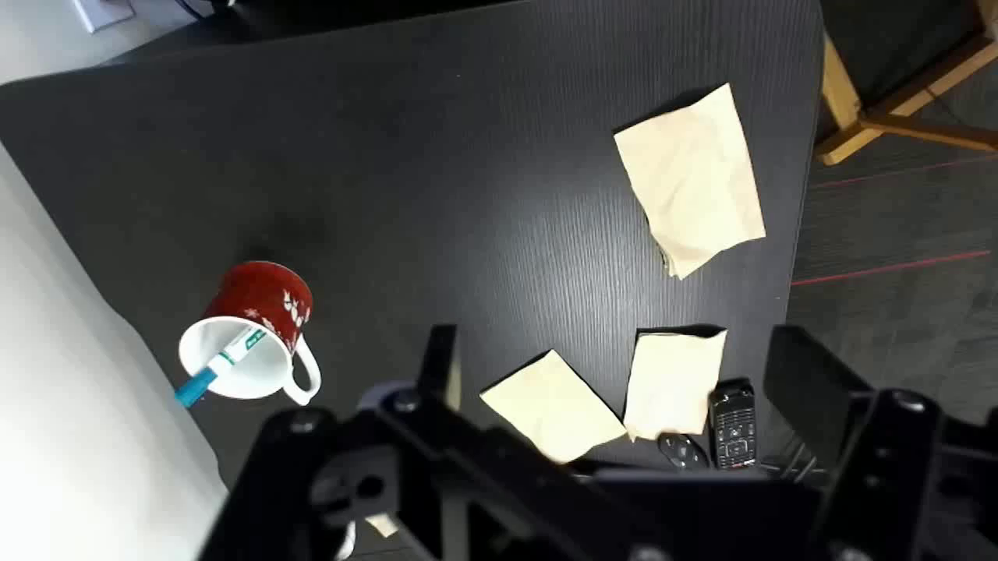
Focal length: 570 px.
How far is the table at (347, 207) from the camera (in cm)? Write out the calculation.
Physical size ≈ 71.3 cm
Edges: (33, 191), (798, 230)
Size in pixels = sqrt((798 - 33)^2 + (230 - 191)^2) = 766 px
Depth = focal length * physical size / size in pixels = 570 * 71.3 / 766 = 53.1 cm
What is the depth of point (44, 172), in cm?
49.1
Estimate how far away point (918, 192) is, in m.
1.52
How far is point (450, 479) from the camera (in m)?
0.09
